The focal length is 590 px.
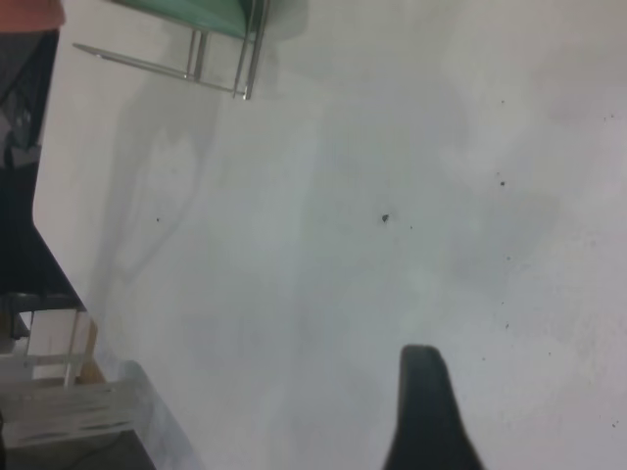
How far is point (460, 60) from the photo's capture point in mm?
282

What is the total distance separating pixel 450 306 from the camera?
0.28 meters

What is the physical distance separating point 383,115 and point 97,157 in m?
0.45

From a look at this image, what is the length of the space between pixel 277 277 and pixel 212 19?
17.3cm

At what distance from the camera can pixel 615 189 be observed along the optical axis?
223mm

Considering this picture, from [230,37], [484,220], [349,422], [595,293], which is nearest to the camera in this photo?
[595,293]

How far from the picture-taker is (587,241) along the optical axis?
0.23m

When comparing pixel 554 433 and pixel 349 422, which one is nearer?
pixel 554 433

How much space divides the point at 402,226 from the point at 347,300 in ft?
0.19

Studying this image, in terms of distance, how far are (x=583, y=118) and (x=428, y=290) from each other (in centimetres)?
10.3

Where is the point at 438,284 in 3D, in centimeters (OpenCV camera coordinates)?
(6.2, 2.1, 28.5)

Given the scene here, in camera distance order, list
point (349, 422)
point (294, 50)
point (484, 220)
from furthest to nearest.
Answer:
point (294, 50), point (349, 422), point (484, 220)

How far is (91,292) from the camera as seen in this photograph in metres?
0.66

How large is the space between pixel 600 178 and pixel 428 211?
3.26 inches

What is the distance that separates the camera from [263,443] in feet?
1.28

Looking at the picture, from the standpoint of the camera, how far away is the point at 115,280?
0.61 metres

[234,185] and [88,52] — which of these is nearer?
[234,185]

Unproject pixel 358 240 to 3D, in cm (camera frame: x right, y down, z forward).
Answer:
(2.8, 0.0, 33.0)

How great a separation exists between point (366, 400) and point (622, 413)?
0.436ft

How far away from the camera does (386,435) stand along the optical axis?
0.31 meters

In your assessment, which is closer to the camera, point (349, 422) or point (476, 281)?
point (476, 281)

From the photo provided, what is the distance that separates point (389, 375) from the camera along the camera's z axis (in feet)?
1.01

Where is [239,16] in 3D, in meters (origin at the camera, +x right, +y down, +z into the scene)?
(-0.046, -0.151, 0.404)
